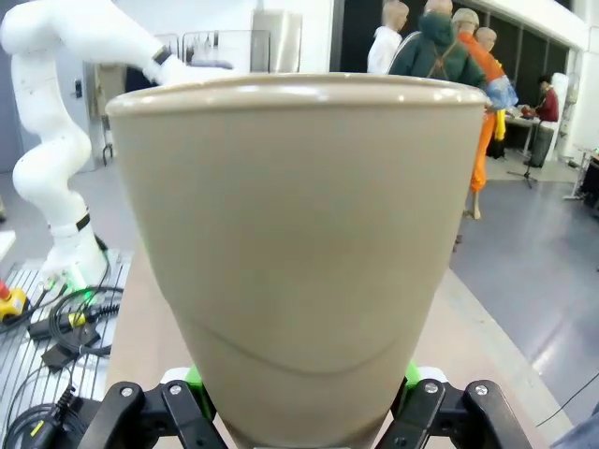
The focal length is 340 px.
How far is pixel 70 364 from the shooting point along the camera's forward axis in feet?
1.857

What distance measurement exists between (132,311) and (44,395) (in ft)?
0.960

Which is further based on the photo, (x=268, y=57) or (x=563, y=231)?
(x=268, y=57)

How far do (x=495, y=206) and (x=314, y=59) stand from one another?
2.618 meters

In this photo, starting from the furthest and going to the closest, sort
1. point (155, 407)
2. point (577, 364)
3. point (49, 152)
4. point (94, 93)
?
1. point (94, 93)
2. point (577, 364)
3. point (49, 152)
4. point (155, 407)

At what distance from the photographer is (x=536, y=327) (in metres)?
1.639

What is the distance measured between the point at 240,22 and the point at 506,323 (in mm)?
3791

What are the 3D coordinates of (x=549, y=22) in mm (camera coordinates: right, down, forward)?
(4163, -3611, 3745)

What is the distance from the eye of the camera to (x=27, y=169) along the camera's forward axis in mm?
514

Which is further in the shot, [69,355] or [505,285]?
[505,285]

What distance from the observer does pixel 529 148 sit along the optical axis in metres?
4.668

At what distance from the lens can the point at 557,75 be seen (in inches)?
162.96

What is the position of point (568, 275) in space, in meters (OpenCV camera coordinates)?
(2.079, 0.293, 2.068)

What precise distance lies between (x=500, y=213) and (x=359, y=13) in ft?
9.318

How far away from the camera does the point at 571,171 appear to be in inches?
177.68

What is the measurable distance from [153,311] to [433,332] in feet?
1.577

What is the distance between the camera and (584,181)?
11.598 ft

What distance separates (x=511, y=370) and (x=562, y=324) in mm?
635

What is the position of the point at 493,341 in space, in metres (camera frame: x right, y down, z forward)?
(1.031, 0.560, 1.574)

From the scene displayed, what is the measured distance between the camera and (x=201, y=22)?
10.285 feet

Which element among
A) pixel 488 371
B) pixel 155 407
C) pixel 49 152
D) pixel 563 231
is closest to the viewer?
pixel 155 407

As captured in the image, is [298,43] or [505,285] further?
[298,43]

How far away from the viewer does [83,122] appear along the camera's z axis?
3.017 m
